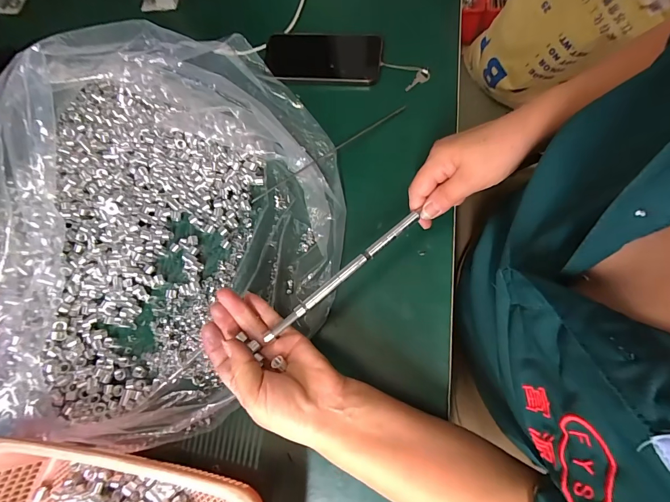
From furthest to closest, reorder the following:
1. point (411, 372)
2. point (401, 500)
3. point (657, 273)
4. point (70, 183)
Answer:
point (70, 183) > point (411, 372) > point (401, 500) > point (657, 273)

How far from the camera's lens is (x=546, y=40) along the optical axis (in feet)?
3.106

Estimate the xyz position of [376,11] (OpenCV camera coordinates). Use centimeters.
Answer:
(6.7, -38.7, 55.4)

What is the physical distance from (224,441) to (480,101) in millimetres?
1294

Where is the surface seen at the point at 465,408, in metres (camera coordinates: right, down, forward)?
(0.164, 0.198, 0.433)

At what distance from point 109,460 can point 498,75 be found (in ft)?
4.261

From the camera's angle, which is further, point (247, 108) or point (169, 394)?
point (247, 108)

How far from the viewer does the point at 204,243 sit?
42.3 cm

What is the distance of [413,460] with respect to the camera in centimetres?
26.9

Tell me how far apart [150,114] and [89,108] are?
0.092 metres

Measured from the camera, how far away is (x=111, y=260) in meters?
0.410

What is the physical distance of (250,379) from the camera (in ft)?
0.927

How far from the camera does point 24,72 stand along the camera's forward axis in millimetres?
328

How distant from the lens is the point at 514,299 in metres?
0.253

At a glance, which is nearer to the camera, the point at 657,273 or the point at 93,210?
the point at 657,273

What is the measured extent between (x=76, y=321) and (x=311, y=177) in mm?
321

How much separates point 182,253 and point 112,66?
25.4 centimetres

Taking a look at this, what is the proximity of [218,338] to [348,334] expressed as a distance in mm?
135

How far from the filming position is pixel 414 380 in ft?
1.143

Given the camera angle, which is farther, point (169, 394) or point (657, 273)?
point (169, 394)

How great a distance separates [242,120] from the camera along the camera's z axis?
0.441m

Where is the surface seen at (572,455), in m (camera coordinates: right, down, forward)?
(0.133, 0.114, 0.192)

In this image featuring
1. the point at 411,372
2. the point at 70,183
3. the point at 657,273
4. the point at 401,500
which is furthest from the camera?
the point at 70,183
